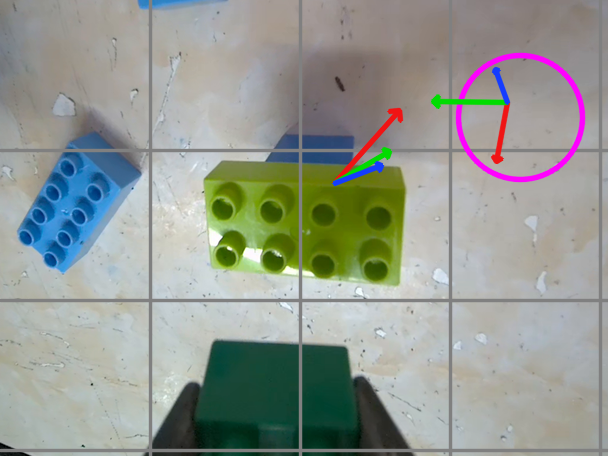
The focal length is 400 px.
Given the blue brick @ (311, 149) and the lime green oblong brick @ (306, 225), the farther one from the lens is the blue brick.
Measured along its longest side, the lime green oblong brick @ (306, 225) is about 2.5 in.
